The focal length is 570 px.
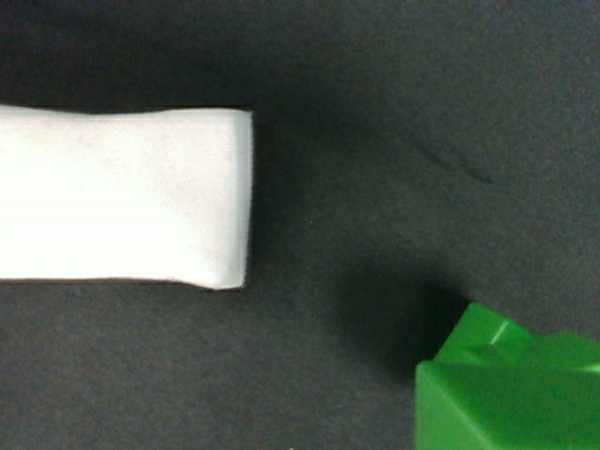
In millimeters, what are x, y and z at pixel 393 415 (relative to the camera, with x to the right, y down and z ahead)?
(33, 67, 203)

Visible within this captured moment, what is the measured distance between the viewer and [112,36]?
206 millimetres

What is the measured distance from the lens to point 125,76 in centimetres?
20.6

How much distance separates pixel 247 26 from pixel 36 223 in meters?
0.098

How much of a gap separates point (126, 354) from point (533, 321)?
0.476 ft

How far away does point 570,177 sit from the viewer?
20.2cm

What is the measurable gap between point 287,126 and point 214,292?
0.214ft

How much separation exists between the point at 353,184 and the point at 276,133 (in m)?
0.033

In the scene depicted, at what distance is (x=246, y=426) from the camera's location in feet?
0.670

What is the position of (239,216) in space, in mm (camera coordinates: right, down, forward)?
(-19, -3, 180)

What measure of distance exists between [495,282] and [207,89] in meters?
0.123

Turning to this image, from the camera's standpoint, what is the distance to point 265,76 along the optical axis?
204 millimetres

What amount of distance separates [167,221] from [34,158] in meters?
0.047

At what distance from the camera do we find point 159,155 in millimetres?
175

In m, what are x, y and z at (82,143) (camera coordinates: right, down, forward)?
(-0.068, -0.026, 0.178)

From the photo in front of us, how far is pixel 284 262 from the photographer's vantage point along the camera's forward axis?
204 mm

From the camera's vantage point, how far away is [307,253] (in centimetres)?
20.4

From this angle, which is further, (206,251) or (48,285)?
(48,285)

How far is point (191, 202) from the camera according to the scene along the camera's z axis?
0.175m

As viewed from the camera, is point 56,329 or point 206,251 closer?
point 206,251

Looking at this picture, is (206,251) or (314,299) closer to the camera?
(206,251)
